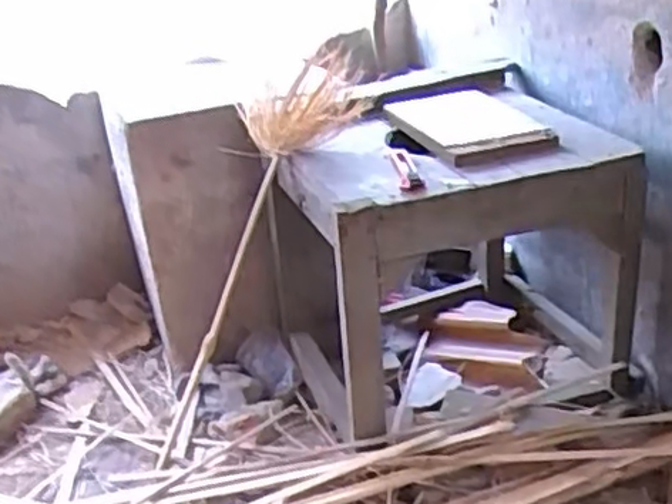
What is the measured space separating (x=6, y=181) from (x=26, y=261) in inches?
7.03

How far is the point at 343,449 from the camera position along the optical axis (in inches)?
50.09

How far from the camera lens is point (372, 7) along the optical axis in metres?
2.20

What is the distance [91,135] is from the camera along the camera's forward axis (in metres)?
1.97

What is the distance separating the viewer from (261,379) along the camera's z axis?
1.58 metres

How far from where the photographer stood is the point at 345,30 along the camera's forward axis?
2.18 metres

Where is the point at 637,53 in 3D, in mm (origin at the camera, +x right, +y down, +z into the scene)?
(442, -292, 1258)

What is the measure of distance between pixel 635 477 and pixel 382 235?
1.540 ft

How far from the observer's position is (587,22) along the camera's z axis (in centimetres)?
141.7

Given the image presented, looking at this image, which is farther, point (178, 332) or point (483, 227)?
point (178, 332)

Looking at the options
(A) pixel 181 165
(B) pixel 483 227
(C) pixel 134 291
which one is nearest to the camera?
(B) pixel 483 227

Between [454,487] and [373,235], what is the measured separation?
36.8 cm

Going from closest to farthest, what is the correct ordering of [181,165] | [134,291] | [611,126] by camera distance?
[611,126] → [181,165] → [134,291]

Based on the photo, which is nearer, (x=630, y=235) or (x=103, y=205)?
(x=630, y=235)

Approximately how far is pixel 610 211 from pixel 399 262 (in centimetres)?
31.9

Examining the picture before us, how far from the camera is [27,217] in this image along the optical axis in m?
1.93

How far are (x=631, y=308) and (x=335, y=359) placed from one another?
51.7 centimetres

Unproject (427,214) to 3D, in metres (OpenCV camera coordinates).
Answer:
(0.121, -0.050, 1.141)

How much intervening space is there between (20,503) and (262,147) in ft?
2.17

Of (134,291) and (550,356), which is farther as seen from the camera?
(134,291)

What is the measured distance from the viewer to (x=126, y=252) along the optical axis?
76.68 inches

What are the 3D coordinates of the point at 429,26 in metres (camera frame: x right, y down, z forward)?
(0.221, -0.535, 2.052)

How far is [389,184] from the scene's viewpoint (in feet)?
3.93
